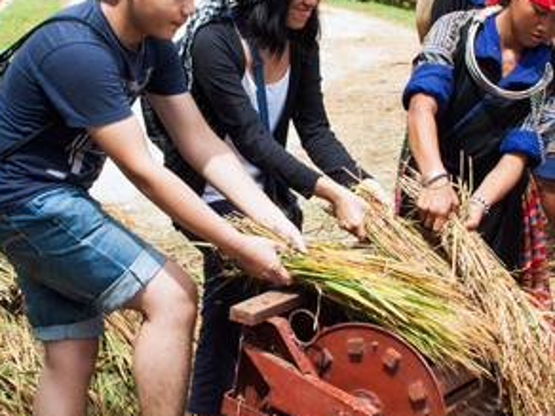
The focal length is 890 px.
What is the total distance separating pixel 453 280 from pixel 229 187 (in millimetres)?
686

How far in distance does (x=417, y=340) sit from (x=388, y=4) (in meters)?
18.0

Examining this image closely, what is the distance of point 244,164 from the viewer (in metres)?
2.93

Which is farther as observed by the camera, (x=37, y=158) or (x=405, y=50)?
(x=405, y=50)

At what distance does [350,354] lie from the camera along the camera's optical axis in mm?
2306

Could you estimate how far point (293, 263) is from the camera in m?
2.40

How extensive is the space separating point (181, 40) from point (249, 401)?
4.03 feet

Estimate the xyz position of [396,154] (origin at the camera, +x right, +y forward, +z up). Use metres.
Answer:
(0.95, 7.19, 0.43)

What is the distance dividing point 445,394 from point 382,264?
0.38m

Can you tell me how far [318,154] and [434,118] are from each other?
1.35ft

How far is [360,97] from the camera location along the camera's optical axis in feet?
32.3

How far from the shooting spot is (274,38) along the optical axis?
2828 mm

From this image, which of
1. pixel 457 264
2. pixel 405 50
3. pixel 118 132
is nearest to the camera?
pixel 118 132

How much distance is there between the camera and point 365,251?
2581 mm

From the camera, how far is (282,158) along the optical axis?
110 inches

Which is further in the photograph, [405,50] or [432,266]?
[405,50]

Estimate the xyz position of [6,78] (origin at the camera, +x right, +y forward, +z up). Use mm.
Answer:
(-702, 2290, 335)

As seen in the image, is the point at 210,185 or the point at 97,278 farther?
the point at 210,185

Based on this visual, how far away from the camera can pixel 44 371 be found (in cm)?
250

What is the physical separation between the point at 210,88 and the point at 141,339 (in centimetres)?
83

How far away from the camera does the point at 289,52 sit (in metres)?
3.01

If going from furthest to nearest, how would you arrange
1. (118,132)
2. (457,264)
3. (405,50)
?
(405,50)
(457,264)
(118,132)

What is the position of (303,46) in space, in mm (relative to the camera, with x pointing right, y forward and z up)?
(85, 2993, 541)
